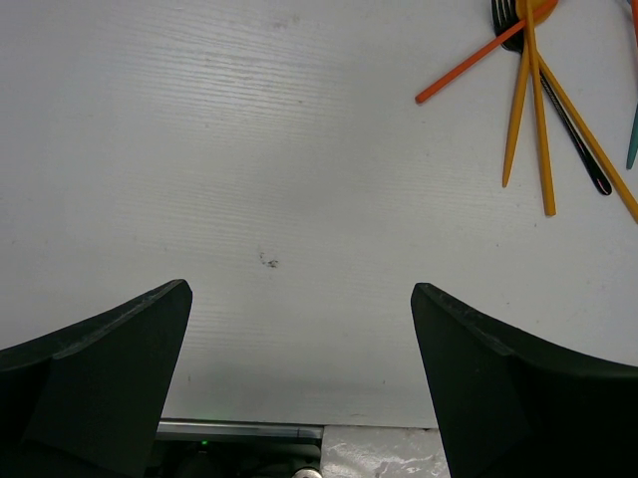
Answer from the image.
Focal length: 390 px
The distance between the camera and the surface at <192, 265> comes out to 307 millimetres.
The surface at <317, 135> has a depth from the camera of 308 millimetres.
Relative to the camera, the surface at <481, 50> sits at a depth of 312 millimetres.
